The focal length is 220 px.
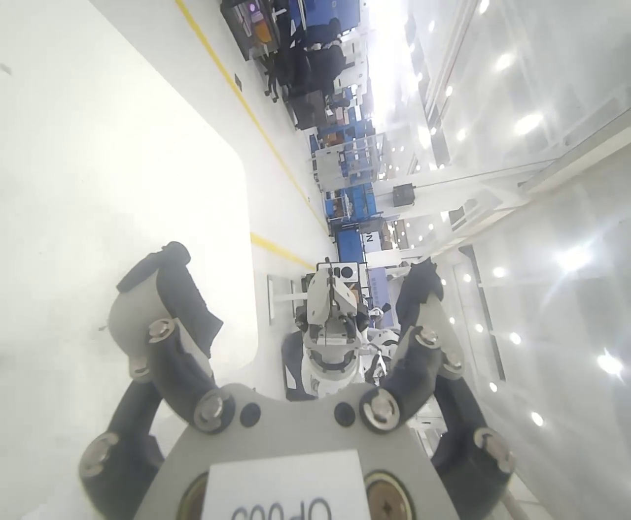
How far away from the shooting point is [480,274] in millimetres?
5326

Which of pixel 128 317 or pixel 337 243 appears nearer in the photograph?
pixel 128 317

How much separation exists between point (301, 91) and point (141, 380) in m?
4.207

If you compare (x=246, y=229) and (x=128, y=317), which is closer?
(x=128, y=317)

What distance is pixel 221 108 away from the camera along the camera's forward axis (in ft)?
6.024

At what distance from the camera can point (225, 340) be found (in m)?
0.499

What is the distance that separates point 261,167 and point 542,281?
5242mm

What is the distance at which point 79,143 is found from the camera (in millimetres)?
272

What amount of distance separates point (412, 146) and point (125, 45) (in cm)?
689.2

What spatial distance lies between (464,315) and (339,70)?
6.052 metres

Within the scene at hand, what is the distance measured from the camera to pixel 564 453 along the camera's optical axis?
3543mm

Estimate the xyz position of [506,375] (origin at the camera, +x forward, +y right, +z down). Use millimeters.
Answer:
(4593, 4234, 2451)

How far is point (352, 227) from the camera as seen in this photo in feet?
20.462

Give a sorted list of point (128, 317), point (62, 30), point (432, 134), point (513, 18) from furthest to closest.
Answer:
point (432, 134) → point (513, 18) → point (62, 30) → point (128, 317)

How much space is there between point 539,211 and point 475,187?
1.174 meters

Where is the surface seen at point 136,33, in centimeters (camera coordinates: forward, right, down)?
(114.7, -87.1, -117.6)

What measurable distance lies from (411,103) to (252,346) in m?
6.821

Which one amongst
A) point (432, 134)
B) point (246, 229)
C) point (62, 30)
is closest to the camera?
point (62, 30)

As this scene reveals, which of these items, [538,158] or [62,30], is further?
[538,158]

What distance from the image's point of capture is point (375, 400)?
6.1 centimetres

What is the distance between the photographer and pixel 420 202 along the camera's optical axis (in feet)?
17.755

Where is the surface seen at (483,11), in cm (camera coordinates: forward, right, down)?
(400.2, 328.9, -450.3)

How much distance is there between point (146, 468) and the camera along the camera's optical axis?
63 millimetres
